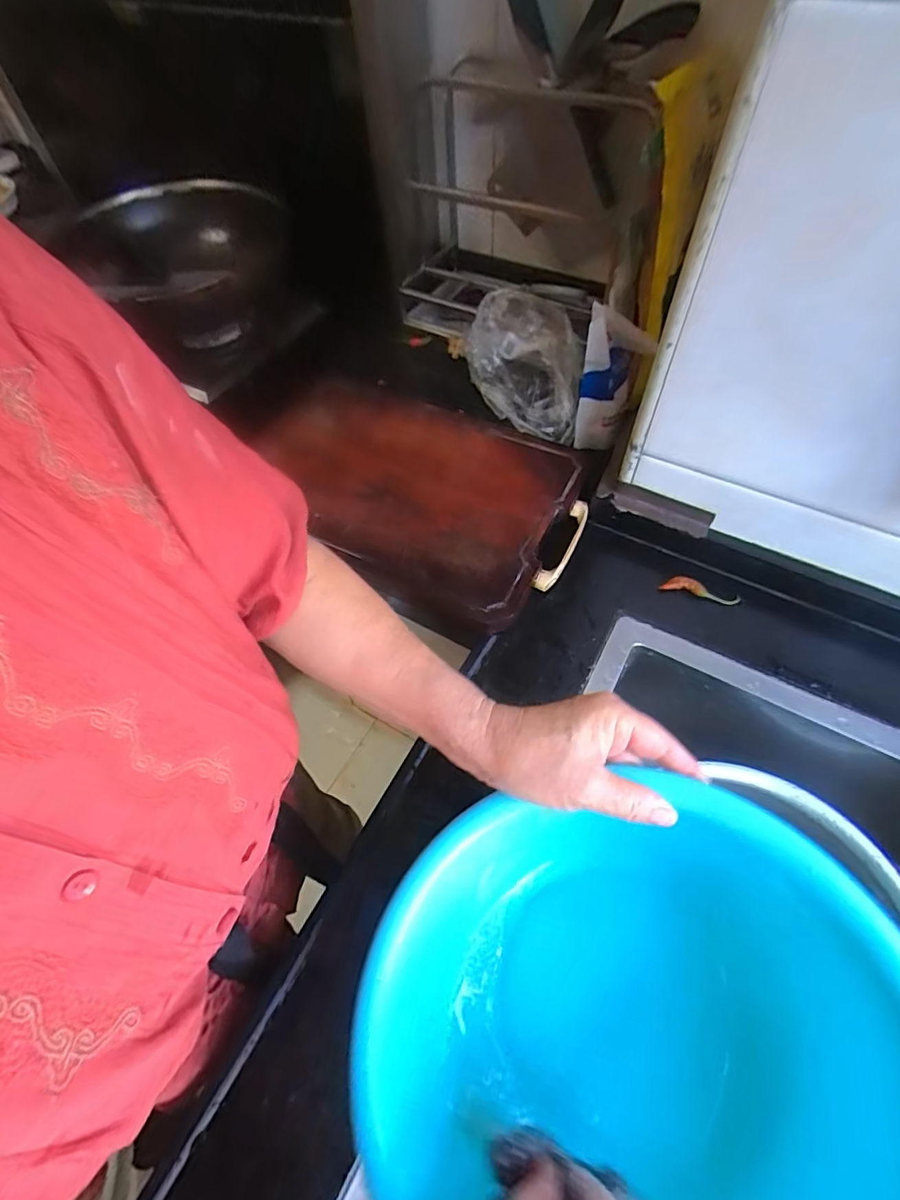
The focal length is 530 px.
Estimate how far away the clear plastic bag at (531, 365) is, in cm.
65.5
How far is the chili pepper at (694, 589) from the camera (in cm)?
53.7
